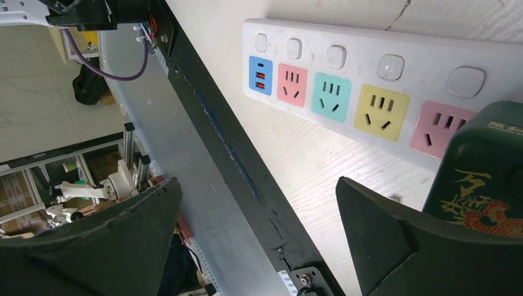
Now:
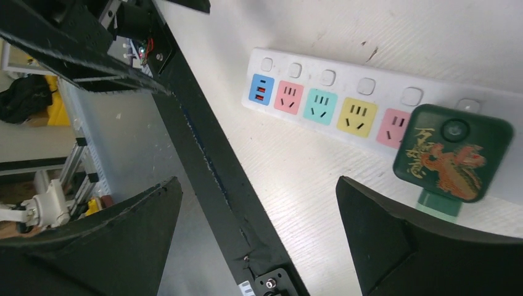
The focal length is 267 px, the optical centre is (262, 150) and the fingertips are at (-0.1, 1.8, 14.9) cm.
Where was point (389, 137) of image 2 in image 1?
[429, 143]
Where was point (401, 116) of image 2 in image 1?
[447, 113]
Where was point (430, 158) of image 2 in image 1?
[482, 220]
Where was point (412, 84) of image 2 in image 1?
[466, 60]
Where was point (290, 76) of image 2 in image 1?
[290, 57]
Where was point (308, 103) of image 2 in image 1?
[315, 92]
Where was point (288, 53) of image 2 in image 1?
[284, 25]
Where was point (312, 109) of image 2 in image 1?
[321, 100]
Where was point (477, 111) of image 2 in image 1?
out of view
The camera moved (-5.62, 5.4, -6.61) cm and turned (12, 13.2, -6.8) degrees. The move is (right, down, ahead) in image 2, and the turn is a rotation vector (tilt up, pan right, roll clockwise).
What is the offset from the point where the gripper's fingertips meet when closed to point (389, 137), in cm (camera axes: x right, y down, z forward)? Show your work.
Match in image 1: (429, 143)
Lens distortion: small
With the camera's turn undone = (429, 143) rotated by (-12, -13.2, 6.8) degrees = (352, 212)
Disparity in y = 212 − 137 = 75 px
Pixels from centre = 212 − 150 = 62 px
Depth = (focal length × move down − pixels from centre × move ahead) ÷ disparity = (267 × 5.4 − 62 × (-6.61)) ÷ 75 = (1441.8 − (-409.82)) ÷ 75 = 1851.62 ÷ 75 = 24.7 cm
Right of the camera = (x − centre x) × depth ÷ focal length = (389 − 262) × 24.7 ÷ 267 = 11.7 cm
Down from the camera = (y − centre y) × depth ÷ focal length = (137 − 150) × 24.7 ÷ 267 = -1.2 cm
Offset = (right, down, depth) − fingertips = (11.7, -1.2, 24.7) − (-0.1, 1.8, 14.9) = (11.8, -3.0, 9.8) cm
Between the fingers? no
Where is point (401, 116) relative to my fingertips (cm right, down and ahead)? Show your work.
Match in image 1: (447, 113)
Lens distortion: small
With the camera's turn undone = (447, 113) rotated by (-12, -13.2, 6.8) degrees = (367, 187)
Disparity in y = 187 − 116 = 71 px
Pixels from centre = 187 − 150 = 37 px
Depth = (focal length × move down − pixels from centre × move ahead) ÷ disparity = (267 × 5.4 − 37 × (-6.61)) ÷ 71 = (1441.8 − (-244.57)) ÷ 71 = 1686.37 ÷ 71 = 23.8 cm
Right of the camera = (x − centre x) × depth ÷ focal length = (401 − 262) × 23.8 ÷ 267 = 12.4 cm
Down from the camera = (y − centre y) × depth ÷ focal length = (116 − 150) × 23.8 ÷ 267 = -3.0 cm
Offset = (right, down, depth) − fingertips = (12.4, -3.0, 23.8) − (-0.1, 1.8, 14.9) = (12.5, -4.8, 8.9) cm
Between the fingers? no
